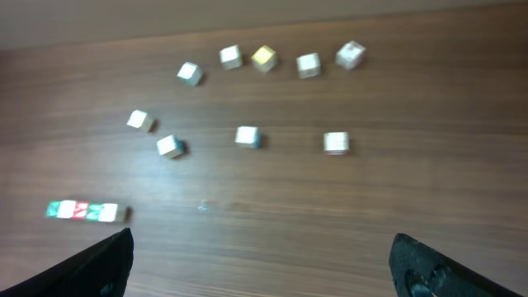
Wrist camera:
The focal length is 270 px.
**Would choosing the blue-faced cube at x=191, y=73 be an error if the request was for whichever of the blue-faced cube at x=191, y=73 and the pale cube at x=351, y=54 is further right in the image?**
Yes.

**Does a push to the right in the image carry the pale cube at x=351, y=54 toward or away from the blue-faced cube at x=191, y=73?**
Away from.

